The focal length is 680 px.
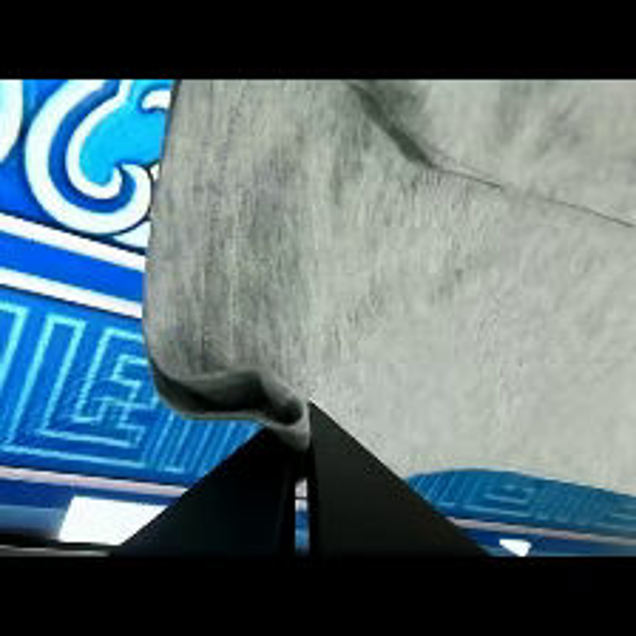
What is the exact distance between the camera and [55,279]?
0.618 feet

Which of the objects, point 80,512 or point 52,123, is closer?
point 52,123

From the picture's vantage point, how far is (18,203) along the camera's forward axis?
175 mm

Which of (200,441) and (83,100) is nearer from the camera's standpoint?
(83,100)

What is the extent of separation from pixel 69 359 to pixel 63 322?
0.041ft

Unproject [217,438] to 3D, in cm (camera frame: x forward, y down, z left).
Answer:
(23.6, 3.8, 2.7)

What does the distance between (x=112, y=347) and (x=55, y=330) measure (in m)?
0.02

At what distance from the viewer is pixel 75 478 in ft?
0.73

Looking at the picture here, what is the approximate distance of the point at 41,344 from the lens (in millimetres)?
197

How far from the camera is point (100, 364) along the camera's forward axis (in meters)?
0.21

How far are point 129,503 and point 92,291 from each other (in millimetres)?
84

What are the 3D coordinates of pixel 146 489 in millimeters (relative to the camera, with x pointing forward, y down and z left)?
(237, 56, 52)

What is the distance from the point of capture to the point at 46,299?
0.19 meters

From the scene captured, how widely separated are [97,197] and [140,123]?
2.3 centimetres

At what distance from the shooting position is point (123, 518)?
0.785 feet

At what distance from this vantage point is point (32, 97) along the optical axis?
164 mm

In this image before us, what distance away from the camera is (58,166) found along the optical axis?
0.570ft

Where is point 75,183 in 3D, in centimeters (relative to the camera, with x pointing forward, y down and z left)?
(17.7, -3.8, 5.7)

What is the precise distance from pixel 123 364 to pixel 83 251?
4.0 centimetres

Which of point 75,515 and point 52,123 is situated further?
point 75,515

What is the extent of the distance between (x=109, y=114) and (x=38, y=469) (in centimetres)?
11.4
